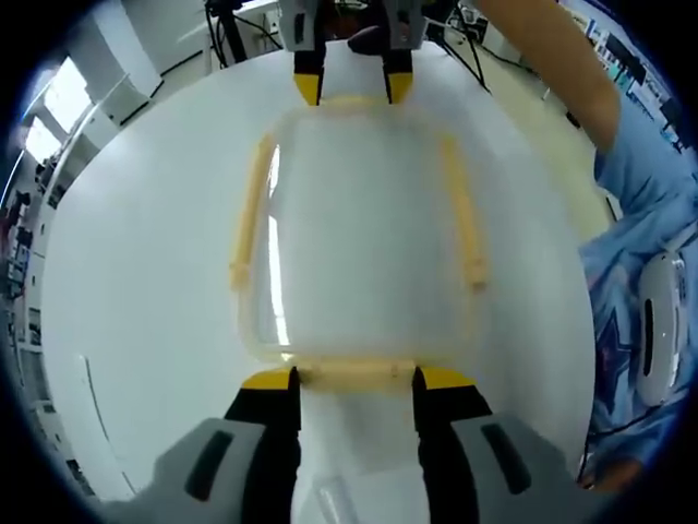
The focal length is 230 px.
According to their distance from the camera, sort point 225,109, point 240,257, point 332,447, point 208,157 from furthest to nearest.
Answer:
1. point 225,109
2. point 208,157
3. point 240,257
4. point 332,447

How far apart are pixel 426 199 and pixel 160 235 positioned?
0.21 meters

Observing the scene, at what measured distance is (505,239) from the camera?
135mm

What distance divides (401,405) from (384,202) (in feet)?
0.41

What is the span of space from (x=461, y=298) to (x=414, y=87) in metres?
0.21

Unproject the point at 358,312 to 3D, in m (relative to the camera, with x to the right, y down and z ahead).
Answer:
(0.002, 0.029, 0.125)

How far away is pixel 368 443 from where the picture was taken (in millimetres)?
102

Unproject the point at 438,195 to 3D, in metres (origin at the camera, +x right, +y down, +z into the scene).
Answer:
(0.057, -0.044, 0.145)

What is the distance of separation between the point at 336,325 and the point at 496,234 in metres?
0.12

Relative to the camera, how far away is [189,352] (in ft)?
0.39

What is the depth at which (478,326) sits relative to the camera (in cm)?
11.9

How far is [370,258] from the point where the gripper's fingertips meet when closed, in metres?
0.05

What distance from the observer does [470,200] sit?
0.471 feet

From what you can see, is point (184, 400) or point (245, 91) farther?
point (245, 91)

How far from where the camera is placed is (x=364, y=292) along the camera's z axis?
128mm

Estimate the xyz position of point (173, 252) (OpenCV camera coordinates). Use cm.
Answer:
(-14.2, -0.6, 13.9)

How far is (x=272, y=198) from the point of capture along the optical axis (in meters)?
0.15

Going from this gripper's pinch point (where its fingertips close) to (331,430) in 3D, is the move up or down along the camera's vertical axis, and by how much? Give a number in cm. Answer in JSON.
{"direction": "down", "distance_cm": 4.7}

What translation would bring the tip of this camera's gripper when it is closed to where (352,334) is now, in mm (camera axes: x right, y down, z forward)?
(1, -10, -3)

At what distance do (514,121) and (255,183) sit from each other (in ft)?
0.88

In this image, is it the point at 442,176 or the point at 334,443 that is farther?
the point at 442,176

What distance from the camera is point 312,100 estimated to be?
16.0 cm

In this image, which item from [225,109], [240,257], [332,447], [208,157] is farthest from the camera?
[225,109]

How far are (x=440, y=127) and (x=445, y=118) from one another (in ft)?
0.06

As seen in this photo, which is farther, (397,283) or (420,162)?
(420,162)

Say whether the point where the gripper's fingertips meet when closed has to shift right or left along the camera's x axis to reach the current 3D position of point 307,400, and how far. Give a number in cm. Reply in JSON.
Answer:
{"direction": "left", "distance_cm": 2.4}

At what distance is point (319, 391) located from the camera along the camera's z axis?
112 millimetres
